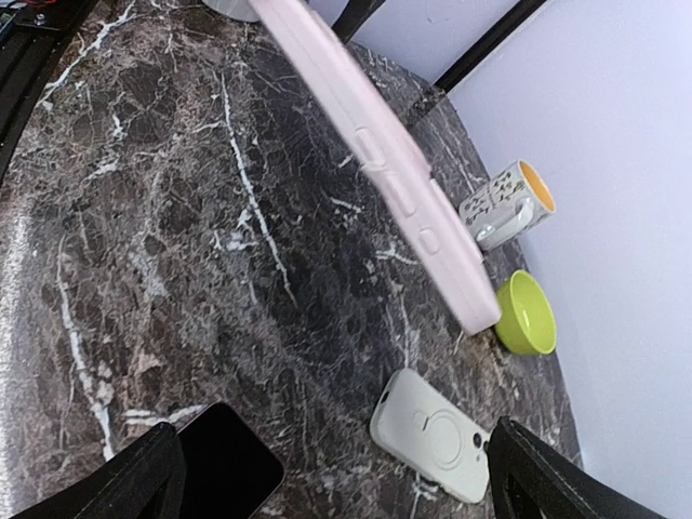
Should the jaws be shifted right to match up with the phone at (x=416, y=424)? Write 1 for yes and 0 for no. 1
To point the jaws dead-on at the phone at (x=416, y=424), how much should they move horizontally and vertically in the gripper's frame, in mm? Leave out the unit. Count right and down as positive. 67, 160
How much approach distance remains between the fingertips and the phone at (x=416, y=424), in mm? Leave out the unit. 137
